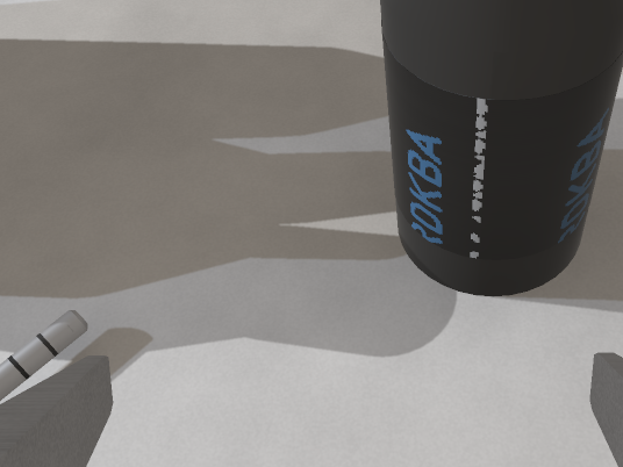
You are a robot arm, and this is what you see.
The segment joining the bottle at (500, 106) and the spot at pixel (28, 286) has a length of 13 cm.
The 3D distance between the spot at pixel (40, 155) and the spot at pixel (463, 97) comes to 14 cm.
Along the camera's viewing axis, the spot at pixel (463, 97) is 13 cm out.
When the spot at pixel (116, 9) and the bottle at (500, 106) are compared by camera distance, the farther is the spot at pixel (116, 9).
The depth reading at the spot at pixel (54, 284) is 20 cm.
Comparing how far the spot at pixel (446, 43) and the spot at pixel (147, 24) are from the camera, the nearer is the spot at pixel (446, 43).
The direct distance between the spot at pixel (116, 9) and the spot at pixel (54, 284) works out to 11 cm.
